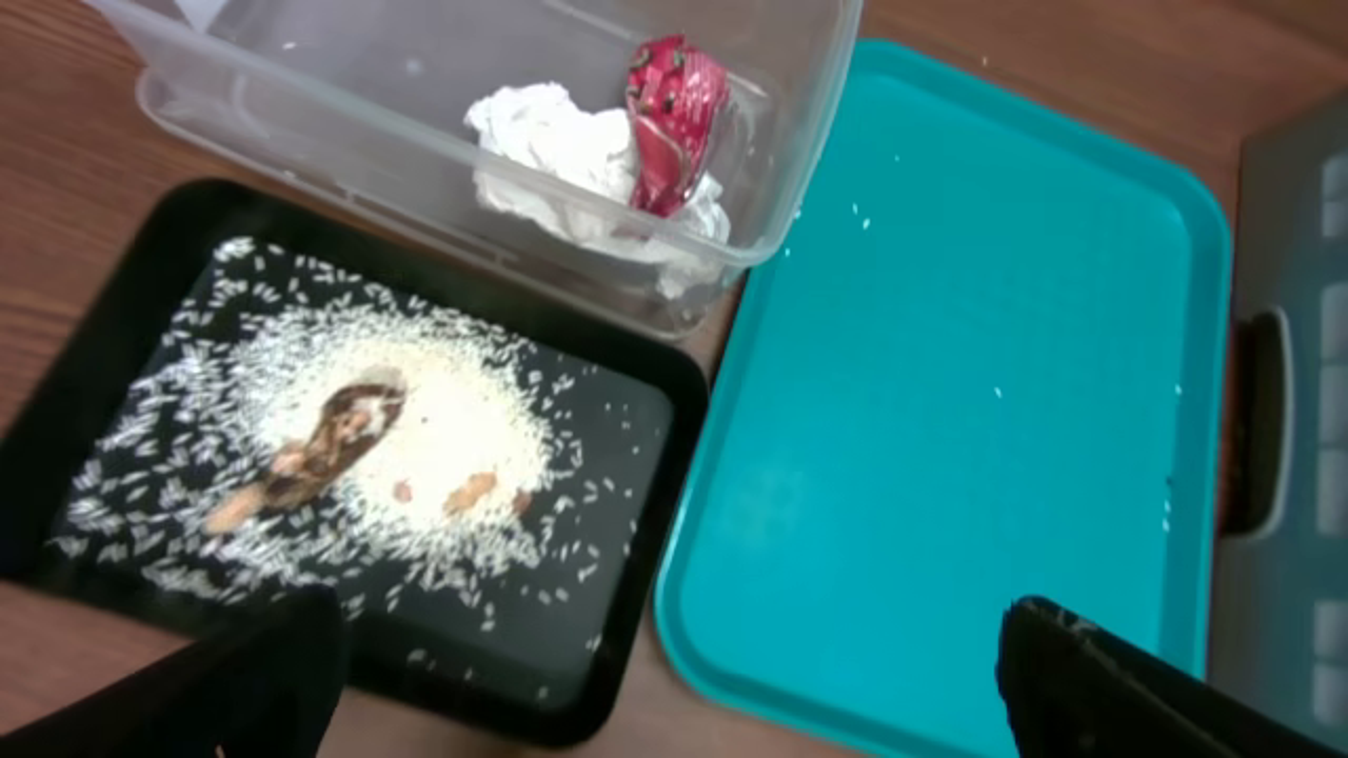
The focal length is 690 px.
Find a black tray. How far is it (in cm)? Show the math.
Location: (613, 613)
Endpoints: (59, 360), (657, 556)
Size in the image = √((657 − 59)² + (556 − 360)²) = 629 px
Actual size ≈ 28.7 cm
Depth = focal length × actual size ÷ size in the image = 690 × 28.7 ÷ 629 = 31.5 cm
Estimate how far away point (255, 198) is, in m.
0.34
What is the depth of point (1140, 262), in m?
0.45
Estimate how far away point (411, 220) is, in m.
0.36
